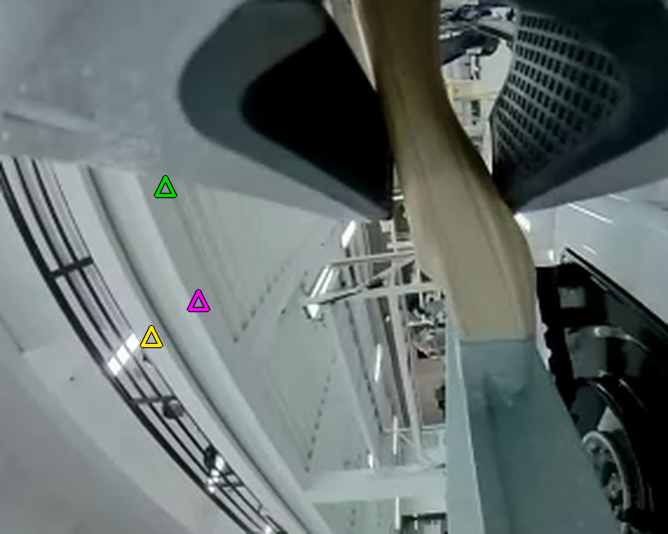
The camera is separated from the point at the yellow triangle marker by 2.30 metres.
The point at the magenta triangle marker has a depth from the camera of 2.34 metres.
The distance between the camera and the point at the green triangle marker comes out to 2.23 metres.
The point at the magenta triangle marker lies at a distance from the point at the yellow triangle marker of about 0.39 metres.
